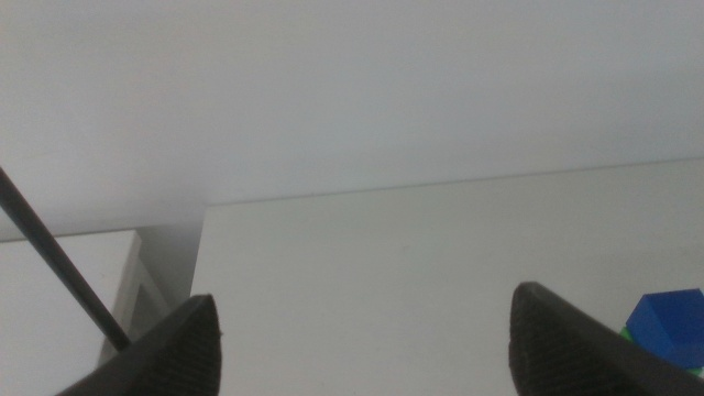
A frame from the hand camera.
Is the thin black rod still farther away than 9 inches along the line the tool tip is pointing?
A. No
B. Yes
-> B. Yes
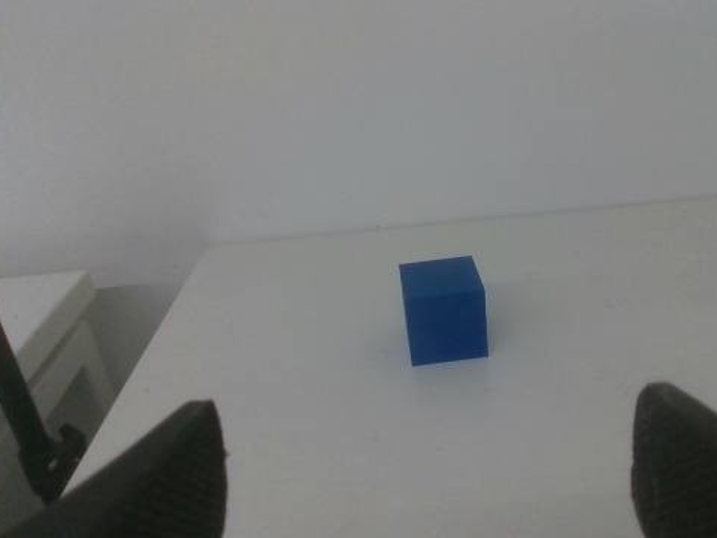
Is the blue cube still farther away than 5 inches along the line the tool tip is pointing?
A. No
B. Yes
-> B. Yes
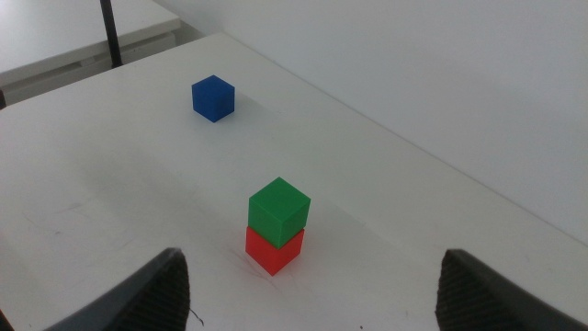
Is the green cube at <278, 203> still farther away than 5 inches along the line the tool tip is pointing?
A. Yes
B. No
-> A. Yes
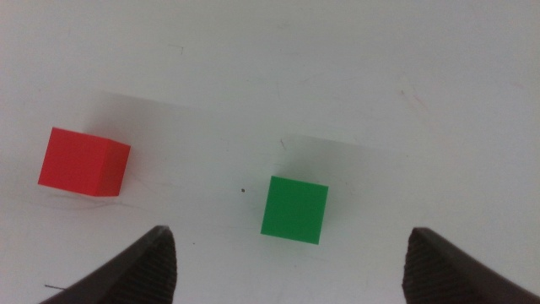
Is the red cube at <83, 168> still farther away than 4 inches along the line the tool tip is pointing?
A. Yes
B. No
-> A. Yes
